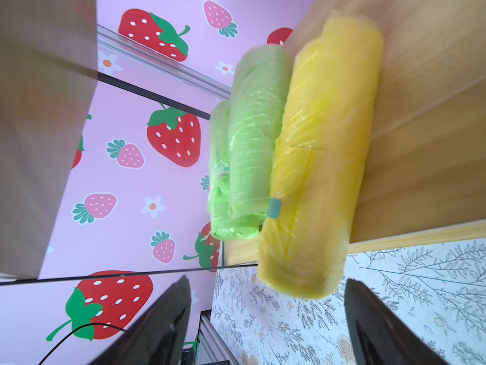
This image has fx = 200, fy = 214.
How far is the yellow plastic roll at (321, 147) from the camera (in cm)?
10.0
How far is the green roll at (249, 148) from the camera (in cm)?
15.1
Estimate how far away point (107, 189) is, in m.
0.560
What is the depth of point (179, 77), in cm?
67.0
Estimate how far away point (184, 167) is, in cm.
67.8
